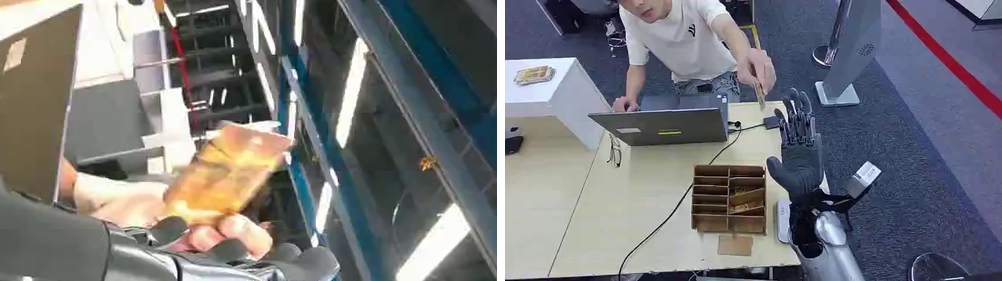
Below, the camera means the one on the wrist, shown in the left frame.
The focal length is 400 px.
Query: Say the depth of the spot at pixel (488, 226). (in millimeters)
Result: 2305 millimeters
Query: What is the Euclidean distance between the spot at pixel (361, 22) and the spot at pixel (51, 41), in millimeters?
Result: 3347 millimeters
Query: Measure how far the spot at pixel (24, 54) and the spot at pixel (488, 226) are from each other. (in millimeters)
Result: 2522 millimeters
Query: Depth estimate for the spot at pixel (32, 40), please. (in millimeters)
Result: 566 millimeters
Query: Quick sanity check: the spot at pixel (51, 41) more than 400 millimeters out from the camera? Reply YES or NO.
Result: YES
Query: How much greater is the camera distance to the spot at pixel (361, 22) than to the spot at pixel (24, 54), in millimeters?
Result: 2959 millimeters
